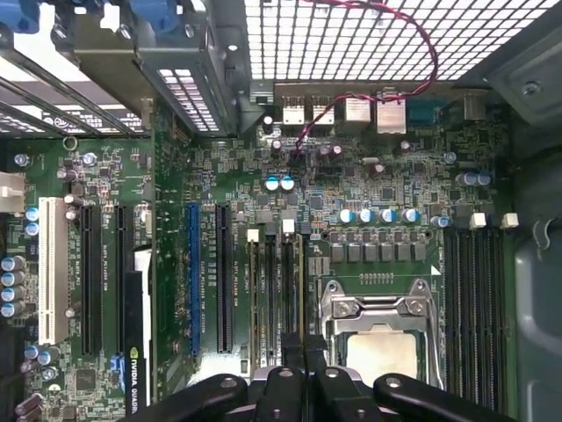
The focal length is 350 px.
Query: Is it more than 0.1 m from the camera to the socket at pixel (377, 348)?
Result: Yes.
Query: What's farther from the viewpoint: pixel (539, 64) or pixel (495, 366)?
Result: Pixel (495, 366) is further.
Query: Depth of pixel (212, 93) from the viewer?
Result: 0.15 m, roughly.
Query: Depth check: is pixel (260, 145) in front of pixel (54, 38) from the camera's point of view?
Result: No.
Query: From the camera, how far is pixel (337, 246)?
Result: Depth: 0.22 m.
